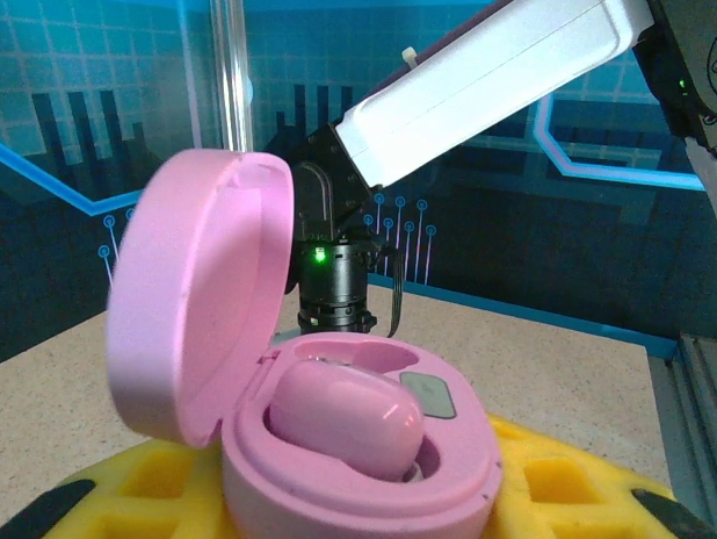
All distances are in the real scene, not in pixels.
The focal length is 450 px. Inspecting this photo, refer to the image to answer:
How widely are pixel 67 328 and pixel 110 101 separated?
0.311m

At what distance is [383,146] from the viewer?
0.294 meters

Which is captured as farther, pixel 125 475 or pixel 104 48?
pixel 104 48

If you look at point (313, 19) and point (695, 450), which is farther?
point (313, 19)

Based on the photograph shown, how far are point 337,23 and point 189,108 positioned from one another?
26.6 cm

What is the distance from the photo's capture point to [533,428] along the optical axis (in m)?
0.451

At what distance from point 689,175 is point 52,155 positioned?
0.778 m

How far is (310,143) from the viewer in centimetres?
30.2

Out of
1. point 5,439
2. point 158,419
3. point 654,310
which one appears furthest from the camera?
point 654,310

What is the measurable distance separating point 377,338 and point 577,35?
0.764ft

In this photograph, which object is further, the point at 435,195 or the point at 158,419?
the point at 435,195

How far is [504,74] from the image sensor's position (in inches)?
10.26

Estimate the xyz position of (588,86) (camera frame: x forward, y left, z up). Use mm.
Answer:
(560, -286, 227)

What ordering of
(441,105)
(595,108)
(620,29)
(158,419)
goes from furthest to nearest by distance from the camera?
(595,108)
(441,105)
(620,29)
(158,419)

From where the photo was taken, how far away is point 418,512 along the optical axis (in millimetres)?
48

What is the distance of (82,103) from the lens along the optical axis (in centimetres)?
56.7

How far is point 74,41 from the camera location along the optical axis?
1.786 ft

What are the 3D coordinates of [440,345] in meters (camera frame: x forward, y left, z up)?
(0.584, -0.105, -0.098)

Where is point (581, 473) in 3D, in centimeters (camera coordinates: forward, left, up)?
(6.4, -3.2, -2.9)

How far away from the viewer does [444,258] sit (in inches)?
28.67

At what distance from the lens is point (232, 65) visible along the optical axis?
2.432ft

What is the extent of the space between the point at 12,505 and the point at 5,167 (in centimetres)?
35.9

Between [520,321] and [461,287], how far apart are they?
120 mm
